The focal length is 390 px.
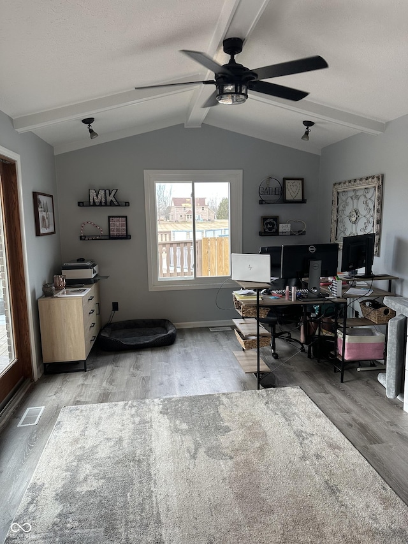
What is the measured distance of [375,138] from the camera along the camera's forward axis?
4164 millimetres

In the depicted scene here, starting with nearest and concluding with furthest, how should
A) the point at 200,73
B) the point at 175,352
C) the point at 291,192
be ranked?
the point at 200,73 < the point at 175,352 < the point at 291,192

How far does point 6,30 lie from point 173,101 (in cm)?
235

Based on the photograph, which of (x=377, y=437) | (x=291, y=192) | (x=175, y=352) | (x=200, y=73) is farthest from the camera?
(x=291, y=192)

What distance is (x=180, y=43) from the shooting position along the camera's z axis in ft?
9.12

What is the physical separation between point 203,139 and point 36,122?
7.76 ft

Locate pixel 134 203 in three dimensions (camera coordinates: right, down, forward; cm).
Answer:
(-94, -92, 517)

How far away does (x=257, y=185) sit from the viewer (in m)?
5.43

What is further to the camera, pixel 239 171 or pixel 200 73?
pixel 239 171

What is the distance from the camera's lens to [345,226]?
4824mm

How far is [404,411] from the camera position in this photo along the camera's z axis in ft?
10.3

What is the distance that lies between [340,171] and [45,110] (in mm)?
3504

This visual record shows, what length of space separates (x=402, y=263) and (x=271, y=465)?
94.2 inches

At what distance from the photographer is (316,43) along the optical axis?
2703mm

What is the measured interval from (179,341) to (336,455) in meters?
2.70

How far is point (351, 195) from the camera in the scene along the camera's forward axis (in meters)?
4.67

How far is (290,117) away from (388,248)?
1.87 m

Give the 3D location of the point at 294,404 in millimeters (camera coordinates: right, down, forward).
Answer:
(767, 1119, 3252)

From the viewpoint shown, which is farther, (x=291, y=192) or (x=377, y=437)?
(x=291, y=192)

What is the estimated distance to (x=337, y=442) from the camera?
106 inches

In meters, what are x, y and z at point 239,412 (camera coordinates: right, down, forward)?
(0.29, 1.14, 3.14)

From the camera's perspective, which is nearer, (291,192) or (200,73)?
(200,73)

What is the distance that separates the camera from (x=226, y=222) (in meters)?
5.47
